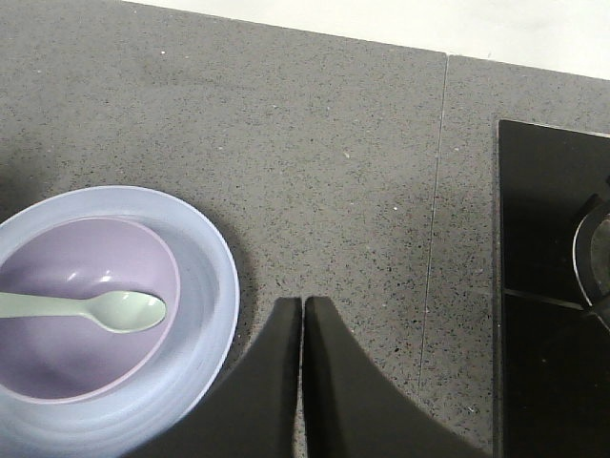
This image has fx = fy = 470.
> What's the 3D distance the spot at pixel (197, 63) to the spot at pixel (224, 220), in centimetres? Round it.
Roughly 23 centimetres.
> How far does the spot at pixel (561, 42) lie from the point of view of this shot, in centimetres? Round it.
Roughly 54 centimetres.
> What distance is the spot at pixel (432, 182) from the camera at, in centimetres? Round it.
Roughly 45 centimetres.
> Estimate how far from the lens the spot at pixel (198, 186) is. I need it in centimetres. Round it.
Roughly 45 centimetres.
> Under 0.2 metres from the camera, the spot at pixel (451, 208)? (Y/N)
N.
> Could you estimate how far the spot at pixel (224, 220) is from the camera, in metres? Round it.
Roughly 0.42 metres.
